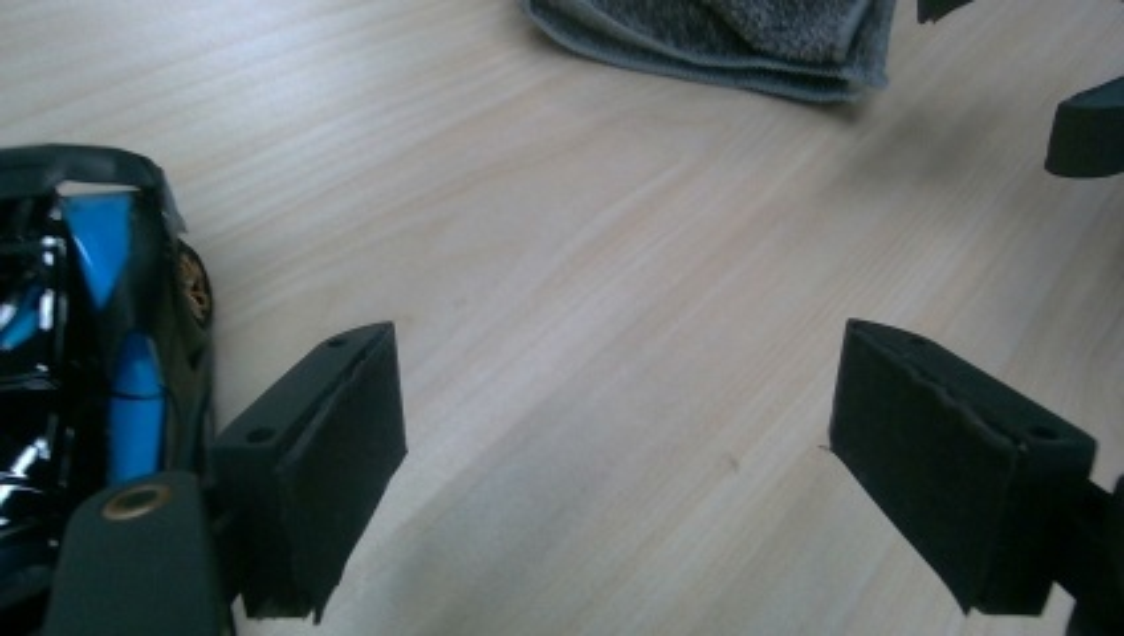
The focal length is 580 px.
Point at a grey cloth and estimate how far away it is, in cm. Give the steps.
Pixel: (799, 49)
Endpoints: (576, 51), (886, 51)
Apparent span = 886 - 576 = 310 px
Physical span ~ 11.9 cm
Depth = focal length * physical span / apparent span = 580 * 11.9 / 310 = 22.3 cm
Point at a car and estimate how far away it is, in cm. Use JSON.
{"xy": [107, 306], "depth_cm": 11.9}
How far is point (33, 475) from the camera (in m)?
0.102
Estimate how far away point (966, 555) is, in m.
0.067
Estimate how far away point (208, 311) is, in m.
0.147
